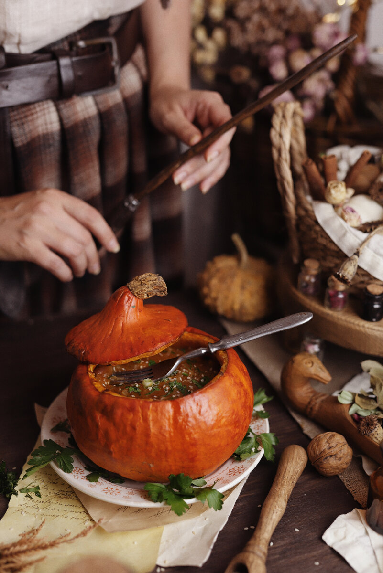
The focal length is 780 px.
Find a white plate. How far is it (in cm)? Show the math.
Position in the image: (136, 487)
Endpoints: (51, 461), (246, 475)
Apparent size = √((246 - 51)² + (475 - 461)²) = 196 px
Physical size ≈ 17.7 cm
Distance from the camera = focal length · physical size / apparent size = 780 · 17.7 / 196 = 70.4 cm
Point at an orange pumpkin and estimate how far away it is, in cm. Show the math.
Position in the image: (154, 420)
Endpoints: (71, 380), (244, 433)
Apparent size = √((244 - 71)² + (433 - 380)²) = 181 px
Physical size ≈ 15.9 cm
Distance from the camera = focal length · physical size / apparent size = 780 · 15.9 / 181 = 68.5 cm
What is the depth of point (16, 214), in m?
0.895
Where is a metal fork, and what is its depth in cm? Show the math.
Position in the image: (212, 348)
Endpoints: (112, 383), (311, 314)
Apparent size = √((311 - 112)² + (383 - 314)²) = 211 px
Physical size ≈ 20.1 cm
Distance from the camera = focal length · physical size / apparent size = 780 · 20.1 / 211 = 74.3 cm
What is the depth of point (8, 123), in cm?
96.3
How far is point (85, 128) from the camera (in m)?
1.037
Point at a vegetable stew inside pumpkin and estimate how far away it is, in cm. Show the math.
Position in the image: (165, 386)
Endpoints: (97, 381), (219, 369)
Apparent size = √((219 - 97)² + (381 - 369)²) = 123 px
Physical size ≈ 11.5 cm
Distance from the camera = focal length · physical size / apparent size = 780 · 11.5 / 123 = 72.9 cm
